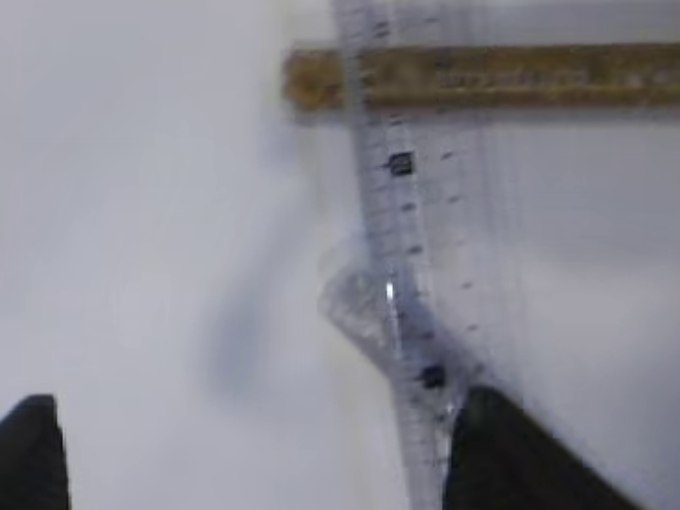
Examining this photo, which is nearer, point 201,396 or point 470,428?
point 470,428

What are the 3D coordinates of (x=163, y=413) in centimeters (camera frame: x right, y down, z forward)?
(-4.6, 4.1, 23.2)

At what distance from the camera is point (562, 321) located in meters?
0.225

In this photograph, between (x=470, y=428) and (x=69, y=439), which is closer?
(x=470, y=428)

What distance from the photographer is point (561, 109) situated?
0.711 ft

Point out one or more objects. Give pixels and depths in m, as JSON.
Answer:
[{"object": "gold pen", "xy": [535, 78], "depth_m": 0.206}, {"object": "ruler", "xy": [406, 188], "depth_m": 0.215}]

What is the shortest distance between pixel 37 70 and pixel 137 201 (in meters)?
0.041

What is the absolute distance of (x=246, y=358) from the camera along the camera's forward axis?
22.9cm

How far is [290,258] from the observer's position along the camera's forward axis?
0.224 metres

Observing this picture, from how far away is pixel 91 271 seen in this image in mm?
226

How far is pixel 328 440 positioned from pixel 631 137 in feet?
0.340

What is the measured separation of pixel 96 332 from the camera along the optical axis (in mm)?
229

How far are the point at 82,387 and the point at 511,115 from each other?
12.8 centimetres

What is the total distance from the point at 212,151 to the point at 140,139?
1.8 centimetres

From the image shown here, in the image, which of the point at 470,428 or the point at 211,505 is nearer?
the point at 470,428

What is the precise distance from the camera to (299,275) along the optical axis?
8.85 inches

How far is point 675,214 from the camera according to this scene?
8.67 inches

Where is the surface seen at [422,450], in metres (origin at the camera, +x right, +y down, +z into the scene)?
(0.020, 0.048, 0.228)
